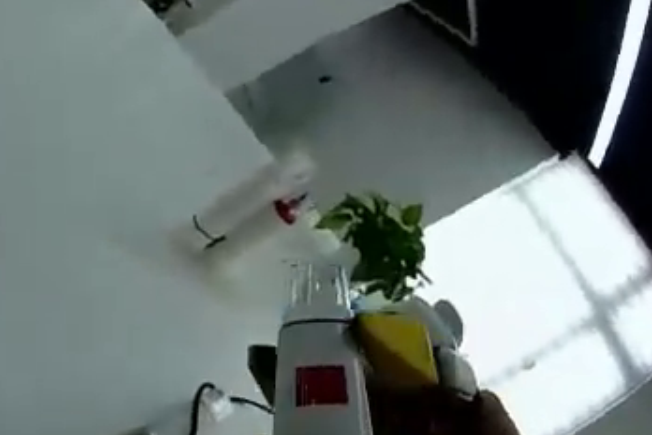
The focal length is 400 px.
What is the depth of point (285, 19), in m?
2.657
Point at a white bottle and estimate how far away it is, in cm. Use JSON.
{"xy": [325, 422], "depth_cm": 10.1}
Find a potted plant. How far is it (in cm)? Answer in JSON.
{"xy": [377, 237], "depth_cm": 124.7}
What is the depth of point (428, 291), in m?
2.725
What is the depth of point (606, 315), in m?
2.220
